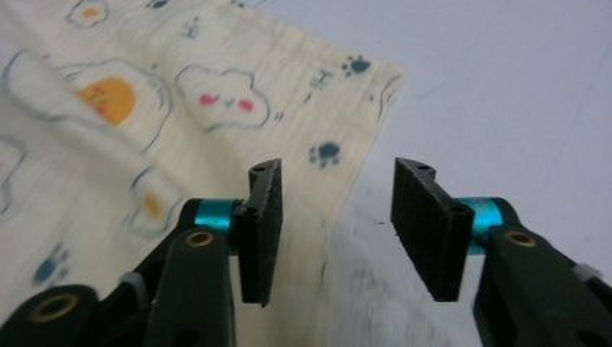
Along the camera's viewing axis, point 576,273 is 6.0 cm out.
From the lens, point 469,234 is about 7.3 cm away.
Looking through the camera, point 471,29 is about 21.3 cm away.
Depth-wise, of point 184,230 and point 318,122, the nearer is point 184,230.
